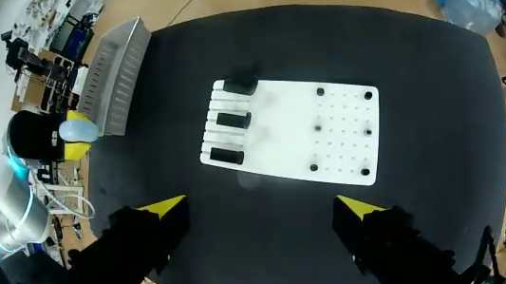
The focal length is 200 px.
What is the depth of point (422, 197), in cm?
24.3
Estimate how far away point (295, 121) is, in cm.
31.8
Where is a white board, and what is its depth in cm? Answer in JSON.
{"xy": [301, 130], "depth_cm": 31.3}
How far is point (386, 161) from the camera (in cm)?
27.3
